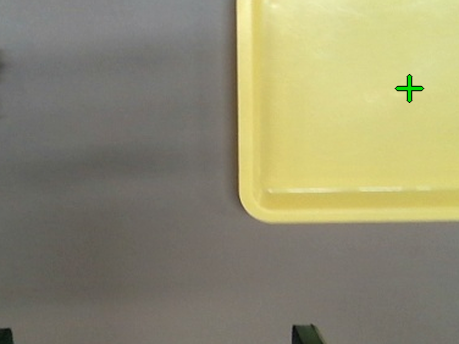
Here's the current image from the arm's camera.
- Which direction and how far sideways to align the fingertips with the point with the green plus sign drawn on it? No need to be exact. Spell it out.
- Right by two hundred forty-two millimetres
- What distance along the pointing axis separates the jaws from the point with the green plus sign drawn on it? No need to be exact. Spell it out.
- Three hundred twenty-five millimetres
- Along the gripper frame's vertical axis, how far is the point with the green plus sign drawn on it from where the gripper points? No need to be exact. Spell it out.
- Up by ninety-eight millimetres
